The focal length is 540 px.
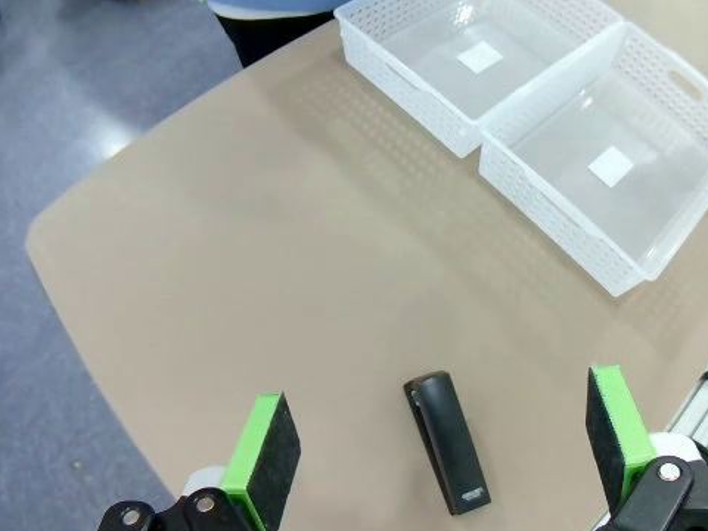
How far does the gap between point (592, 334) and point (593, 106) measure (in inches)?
11.27

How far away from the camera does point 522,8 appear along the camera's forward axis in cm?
65.0

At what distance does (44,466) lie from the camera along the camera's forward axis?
1.22 meters

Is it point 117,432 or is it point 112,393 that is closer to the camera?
point 112,393

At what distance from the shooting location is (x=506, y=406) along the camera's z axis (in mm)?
444

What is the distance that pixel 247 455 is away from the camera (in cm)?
11.5

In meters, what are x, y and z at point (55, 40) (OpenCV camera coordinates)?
(-1.322, -0.952, 1.939)

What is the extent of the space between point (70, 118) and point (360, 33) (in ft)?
5.37

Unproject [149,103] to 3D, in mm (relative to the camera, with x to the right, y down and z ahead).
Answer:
(-735, -564, 1757)

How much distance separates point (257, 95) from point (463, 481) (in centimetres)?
45.7

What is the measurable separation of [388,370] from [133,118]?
1.62 metres

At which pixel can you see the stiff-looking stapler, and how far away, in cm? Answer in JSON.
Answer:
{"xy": [449, 443], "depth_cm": 39.5}

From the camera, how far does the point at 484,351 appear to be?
0.47 m

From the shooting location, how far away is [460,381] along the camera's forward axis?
45.4 centimetres

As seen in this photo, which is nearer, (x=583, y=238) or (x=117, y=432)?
(x=583, y=238)

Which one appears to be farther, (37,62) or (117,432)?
(37,62)

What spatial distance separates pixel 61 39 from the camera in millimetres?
1939

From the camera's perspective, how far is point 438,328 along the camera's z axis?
1.556 ft
